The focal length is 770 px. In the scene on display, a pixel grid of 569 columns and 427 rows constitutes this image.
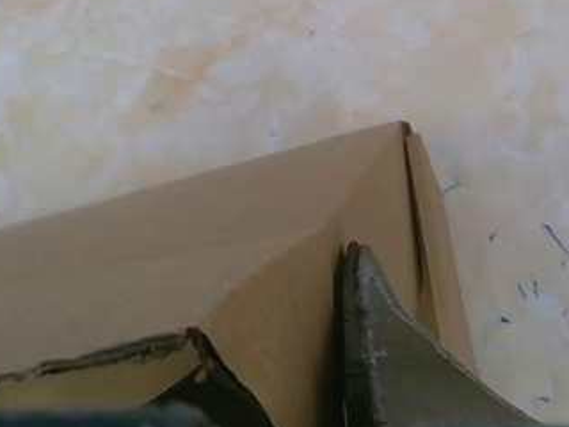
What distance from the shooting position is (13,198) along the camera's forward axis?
0.411m

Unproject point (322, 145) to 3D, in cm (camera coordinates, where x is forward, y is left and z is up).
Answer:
(34.4, -1.8, 3.1)

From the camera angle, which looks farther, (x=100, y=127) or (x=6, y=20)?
(x=6, y=20)

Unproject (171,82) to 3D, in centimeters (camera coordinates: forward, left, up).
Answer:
(39.8, 5.7, 6.7)

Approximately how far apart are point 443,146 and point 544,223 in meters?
0.056

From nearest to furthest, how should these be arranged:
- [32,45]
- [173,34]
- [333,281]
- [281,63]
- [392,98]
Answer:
1. [333,281]
2. [392,98]
3. [281,63]
4. [173,34]
5. [32,45]

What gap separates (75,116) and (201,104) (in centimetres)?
7.2

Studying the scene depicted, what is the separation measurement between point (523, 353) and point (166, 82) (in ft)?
0.719

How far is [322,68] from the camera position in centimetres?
37.1

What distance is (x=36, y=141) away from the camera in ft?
1.365

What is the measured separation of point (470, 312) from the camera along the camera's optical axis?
1.049 ft

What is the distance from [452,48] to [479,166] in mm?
59

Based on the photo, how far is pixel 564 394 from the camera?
0.984ft

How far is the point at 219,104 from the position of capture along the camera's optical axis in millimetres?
385

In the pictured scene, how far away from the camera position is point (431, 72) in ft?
1.152

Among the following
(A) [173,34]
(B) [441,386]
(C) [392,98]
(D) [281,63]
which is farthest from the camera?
(A) [173,34]

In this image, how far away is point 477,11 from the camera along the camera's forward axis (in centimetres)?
35.1

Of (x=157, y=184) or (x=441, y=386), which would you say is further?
(x=157, y=184)

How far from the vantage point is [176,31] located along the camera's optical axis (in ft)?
1.325

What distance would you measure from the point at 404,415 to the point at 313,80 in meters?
0.308

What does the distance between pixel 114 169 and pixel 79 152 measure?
2.4 centimetres

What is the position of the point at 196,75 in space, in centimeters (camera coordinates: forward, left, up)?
(39.3, 4.4, 7.0)
